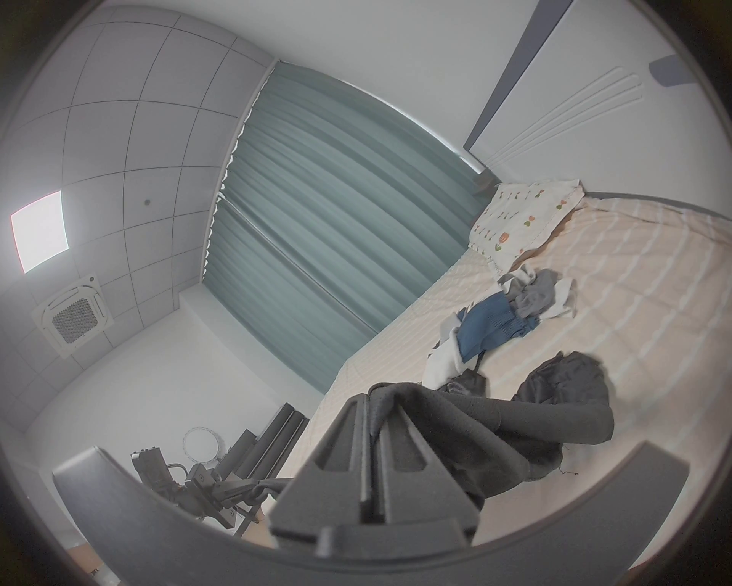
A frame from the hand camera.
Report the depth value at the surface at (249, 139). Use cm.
around 159.8 centimeters
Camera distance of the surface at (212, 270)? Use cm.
around 259.0 centimeters
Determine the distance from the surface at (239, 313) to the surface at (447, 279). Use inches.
around 116.1 inches
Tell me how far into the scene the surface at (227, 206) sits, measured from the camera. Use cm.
around 202.5 centimeters
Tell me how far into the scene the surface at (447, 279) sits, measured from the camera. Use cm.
around 115.3 centimeters
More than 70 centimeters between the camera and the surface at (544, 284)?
no
